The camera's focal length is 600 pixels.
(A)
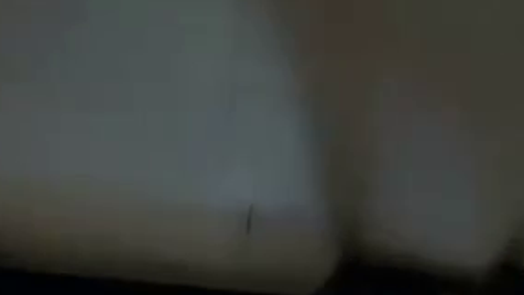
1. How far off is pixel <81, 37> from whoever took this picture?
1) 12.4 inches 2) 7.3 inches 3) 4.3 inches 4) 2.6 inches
4
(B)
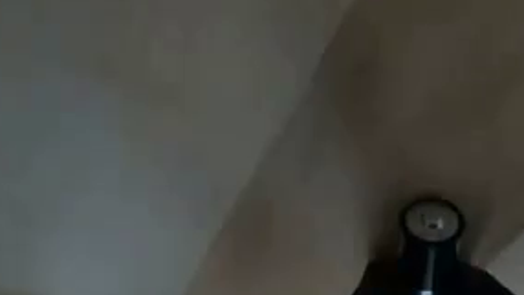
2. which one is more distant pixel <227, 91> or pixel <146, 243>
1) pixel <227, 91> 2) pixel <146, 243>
2
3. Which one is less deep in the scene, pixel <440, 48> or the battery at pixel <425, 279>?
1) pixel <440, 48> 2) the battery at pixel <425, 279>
1
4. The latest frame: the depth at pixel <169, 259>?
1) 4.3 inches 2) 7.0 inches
1
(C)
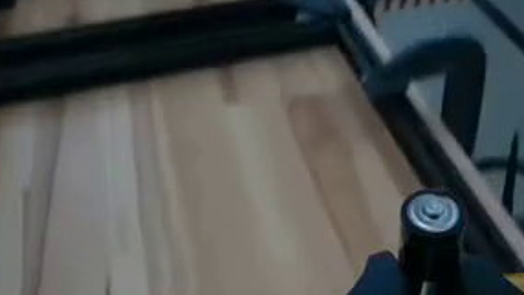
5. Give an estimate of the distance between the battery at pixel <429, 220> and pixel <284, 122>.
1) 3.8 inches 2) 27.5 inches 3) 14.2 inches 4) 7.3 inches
3
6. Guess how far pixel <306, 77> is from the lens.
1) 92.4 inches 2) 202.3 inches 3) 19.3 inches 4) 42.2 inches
3
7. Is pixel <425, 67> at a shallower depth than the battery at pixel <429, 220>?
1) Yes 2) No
2
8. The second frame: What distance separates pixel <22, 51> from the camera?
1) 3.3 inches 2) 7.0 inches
1
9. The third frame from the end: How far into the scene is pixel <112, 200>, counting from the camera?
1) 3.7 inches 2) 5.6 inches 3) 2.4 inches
1
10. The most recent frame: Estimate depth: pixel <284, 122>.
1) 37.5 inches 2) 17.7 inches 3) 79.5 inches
2
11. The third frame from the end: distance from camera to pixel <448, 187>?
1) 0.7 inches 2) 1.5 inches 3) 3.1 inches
3
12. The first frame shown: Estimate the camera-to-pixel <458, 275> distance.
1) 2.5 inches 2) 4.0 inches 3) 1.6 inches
2
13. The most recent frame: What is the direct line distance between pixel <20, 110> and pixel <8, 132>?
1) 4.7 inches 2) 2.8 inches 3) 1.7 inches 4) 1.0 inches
4
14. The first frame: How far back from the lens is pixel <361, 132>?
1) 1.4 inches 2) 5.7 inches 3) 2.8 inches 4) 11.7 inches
3
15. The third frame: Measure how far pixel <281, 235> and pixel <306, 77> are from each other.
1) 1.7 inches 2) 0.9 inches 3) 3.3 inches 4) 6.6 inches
4
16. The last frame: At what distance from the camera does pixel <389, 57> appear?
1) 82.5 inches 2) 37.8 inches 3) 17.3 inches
3
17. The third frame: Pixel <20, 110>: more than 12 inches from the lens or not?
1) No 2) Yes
2
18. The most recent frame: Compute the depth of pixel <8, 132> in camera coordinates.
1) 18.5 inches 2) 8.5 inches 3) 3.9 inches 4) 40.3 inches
1
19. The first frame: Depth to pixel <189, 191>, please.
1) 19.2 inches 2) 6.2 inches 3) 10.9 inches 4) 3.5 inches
4
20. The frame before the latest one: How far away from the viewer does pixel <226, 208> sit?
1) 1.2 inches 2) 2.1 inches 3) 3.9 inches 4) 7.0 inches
3
